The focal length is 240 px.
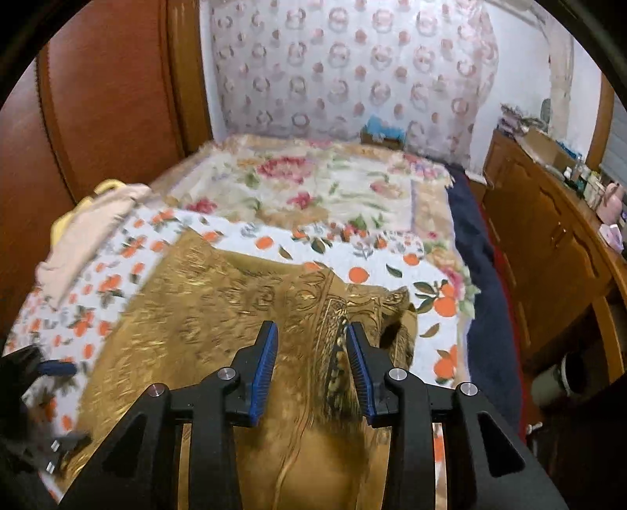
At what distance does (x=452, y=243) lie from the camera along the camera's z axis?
24.12 inches

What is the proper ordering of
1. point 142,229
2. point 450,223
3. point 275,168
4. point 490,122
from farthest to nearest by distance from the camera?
point 490,122 → point 275,168 → point 450,223 → point 142,229

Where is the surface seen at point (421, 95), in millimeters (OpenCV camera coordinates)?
(750, -1196, 1238)

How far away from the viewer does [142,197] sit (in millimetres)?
308

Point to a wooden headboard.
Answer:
(98, 98)

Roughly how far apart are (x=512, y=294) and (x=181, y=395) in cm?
148.1

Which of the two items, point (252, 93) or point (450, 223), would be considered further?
point (252, 93)

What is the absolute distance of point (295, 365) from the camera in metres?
0.126

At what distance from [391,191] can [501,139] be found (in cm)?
127.0

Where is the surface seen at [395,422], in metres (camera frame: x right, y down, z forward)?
(0.025, 0.046, 0.061)

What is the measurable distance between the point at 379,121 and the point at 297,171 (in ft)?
3.412

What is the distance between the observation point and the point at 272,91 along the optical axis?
1.478 m

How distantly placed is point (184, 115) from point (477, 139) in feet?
6.283

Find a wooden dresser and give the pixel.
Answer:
(548,243)

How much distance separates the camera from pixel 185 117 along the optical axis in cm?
95.3

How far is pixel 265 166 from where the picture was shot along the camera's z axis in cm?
92.8

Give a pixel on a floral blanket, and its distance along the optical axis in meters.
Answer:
(313, 184), 0.820 meters

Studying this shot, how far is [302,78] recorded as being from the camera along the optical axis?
1.368m

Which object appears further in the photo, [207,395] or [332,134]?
[332,134]

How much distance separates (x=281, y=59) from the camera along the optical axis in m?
1.276
